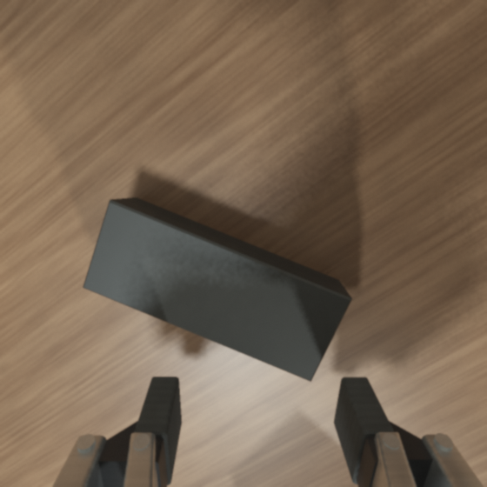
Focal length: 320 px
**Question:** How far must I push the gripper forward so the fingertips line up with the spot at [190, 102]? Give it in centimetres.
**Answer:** Roughly 4.9 centimetres ahead of the tips.

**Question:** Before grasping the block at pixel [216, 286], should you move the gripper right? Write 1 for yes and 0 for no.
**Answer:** 0

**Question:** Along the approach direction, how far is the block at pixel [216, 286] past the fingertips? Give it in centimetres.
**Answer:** It's 1.1 centimetres.

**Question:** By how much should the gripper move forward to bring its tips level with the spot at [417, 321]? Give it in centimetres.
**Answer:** It's 2.2 centimetres.

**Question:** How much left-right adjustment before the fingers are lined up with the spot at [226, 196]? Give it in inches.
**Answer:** Something like 0.5 inches left.

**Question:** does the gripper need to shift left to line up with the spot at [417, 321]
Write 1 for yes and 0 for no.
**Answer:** 0

